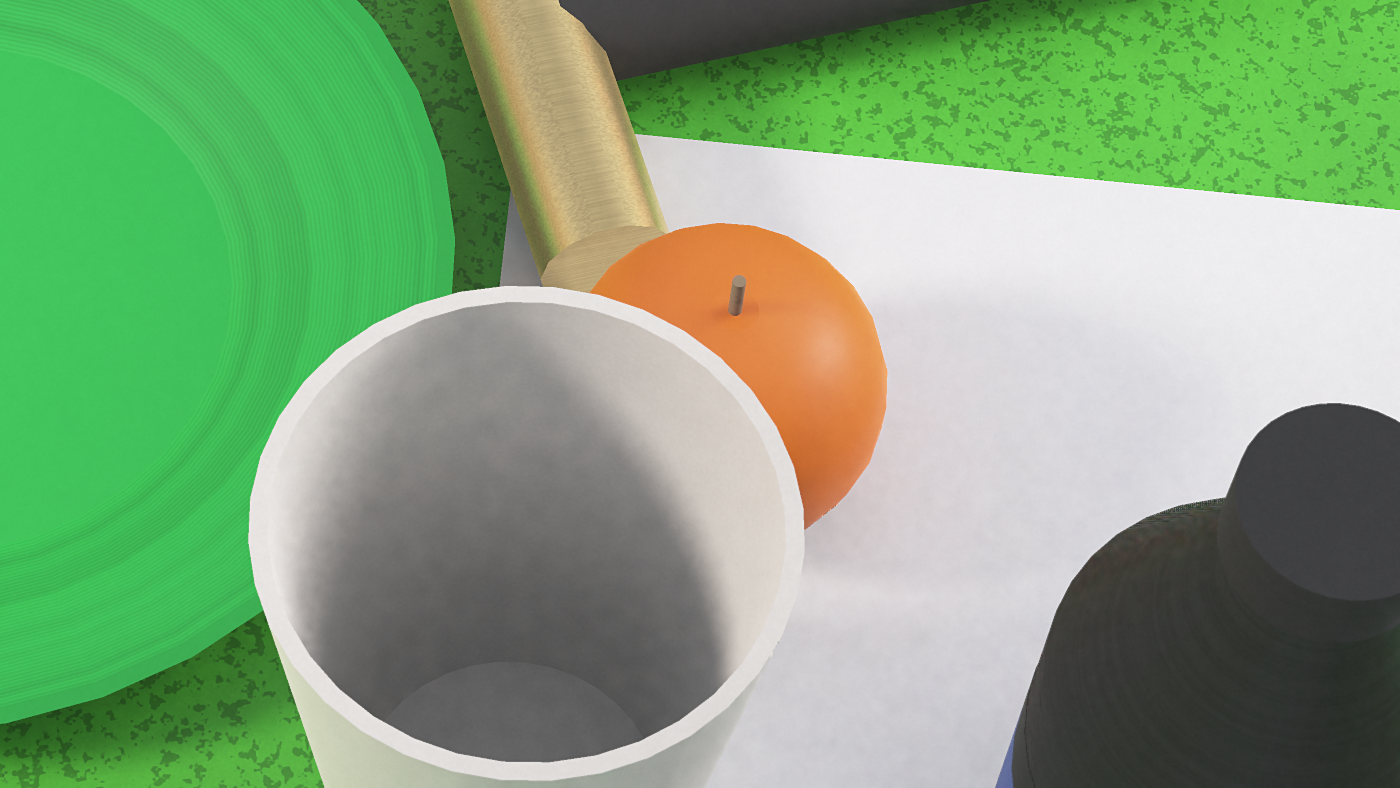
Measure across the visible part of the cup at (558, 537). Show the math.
Physical size ≈ 8.7 cm
Edges: (249, 537), (803, 537)
Size in pixels = 803 - 249 = 554 px
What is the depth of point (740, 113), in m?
0.785
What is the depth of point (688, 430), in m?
0.637
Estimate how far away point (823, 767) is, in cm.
71.3
